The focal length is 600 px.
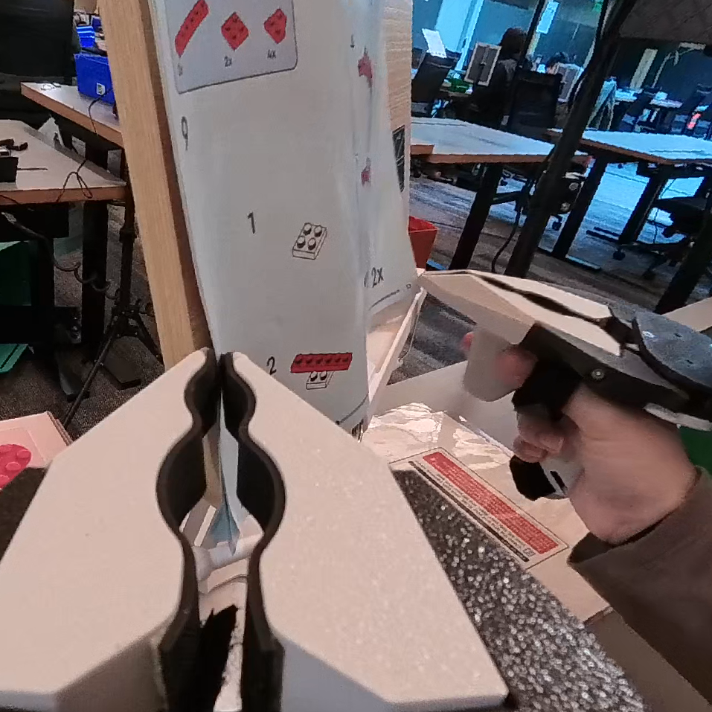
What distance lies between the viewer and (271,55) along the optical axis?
168 mm

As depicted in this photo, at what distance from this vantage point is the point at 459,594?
3.05 inches

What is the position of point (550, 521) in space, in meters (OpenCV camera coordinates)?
(0.142, 0.131, 0.498)

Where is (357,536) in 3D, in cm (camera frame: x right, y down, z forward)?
(0.0, 2.5, 8.4)

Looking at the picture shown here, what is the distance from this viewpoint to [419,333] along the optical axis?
2786mm

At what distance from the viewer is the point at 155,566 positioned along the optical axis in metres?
0.07

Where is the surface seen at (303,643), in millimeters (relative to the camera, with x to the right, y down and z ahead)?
(-6, 33, 67)

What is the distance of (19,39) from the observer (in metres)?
2.86

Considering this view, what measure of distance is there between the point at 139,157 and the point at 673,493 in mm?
298

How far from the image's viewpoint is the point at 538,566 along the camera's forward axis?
17.54 inches

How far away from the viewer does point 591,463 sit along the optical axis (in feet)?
1.10

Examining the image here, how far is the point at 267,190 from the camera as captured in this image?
0.17 metres

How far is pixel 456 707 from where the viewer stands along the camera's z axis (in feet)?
0.21
